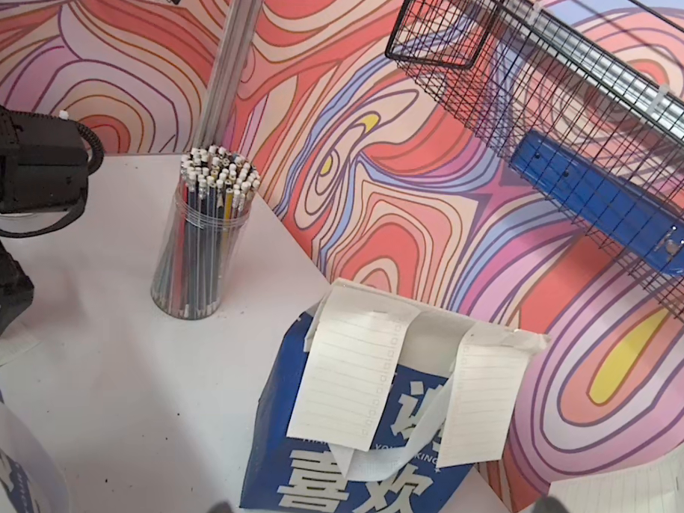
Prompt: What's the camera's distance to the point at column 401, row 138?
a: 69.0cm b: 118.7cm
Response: a

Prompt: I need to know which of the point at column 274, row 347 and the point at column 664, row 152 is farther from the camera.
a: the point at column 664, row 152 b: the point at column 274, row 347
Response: b

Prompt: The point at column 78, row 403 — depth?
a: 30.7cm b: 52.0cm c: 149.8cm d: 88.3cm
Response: b

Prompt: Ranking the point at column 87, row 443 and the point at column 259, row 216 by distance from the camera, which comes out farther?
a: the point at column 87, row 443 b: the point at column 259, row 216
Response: b

